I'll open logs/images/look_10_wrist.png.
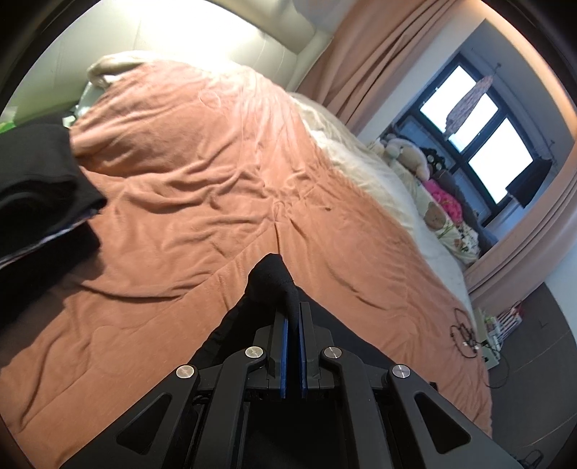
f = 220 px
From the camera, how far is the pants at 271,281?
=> About 11.9 cm.
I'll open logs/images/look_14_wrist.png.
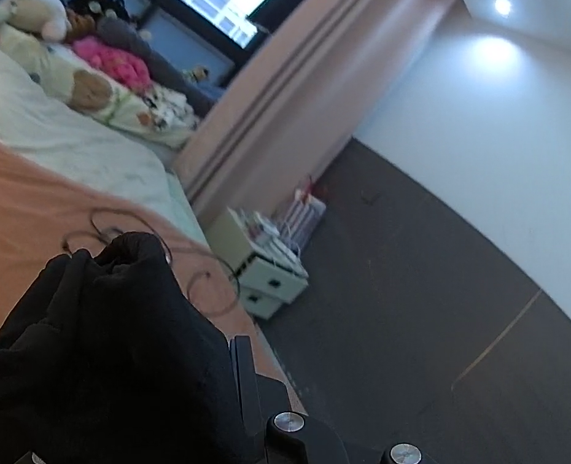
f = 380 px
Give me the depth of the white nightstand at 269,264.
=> About 169.2 cm.
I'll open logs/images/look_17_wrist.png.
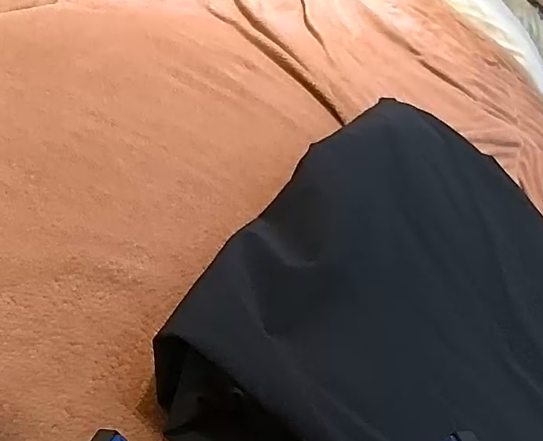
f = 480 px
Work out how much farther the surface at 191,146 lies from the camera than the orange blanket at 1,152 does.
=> About 6.3 cm.
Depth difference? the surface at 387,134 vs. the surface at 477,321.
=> About 4.8 cm.
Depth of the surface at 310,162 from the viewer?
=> About 21.9 cm.
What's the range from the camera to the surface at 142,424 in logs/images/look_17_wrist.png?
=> About 13.0 cm.
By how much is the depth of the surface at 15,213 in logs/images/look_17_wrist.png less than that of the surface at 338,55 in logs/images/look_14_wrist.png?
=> 146.6 cm.
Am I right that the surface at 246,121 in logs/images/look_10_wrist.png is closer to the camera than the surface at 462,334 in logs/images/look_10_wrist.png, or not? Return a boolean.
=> True
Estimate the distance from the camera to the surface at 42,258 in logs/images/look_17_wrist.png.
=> About 15.0 cm.
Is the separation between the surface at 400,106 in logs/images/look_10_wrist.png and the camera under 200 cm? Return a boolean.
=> True
